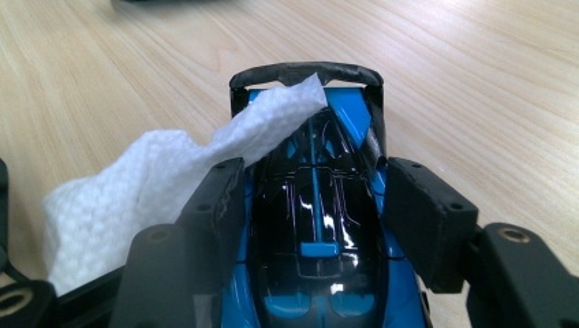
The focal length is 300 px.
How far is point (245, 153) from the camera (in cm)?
10.2
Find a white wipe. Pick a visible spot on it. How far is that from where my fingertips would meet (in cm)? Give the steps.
Where the fingertips would meet: pixel (312, 180), depth ~ 11.2 cm
White wipe: pixel (160, 179), depth ~ 10.4 cm
Ahead = object depth - fingertip depth = 10.4 - 11.2 = -0.8 cm
Right of the fingertips ~ -5.4 cm
Down from the fingertips ~ -0.1 cm
Total distance = sqrt(ahead**2 + right**2 + down**2) = sqrt((-0.8)**2 + (-5.4)**2 + (-0.1)**2) = 5.5 cm
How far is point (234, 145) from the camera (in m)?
0.101
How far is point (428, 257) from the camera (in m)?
0.069
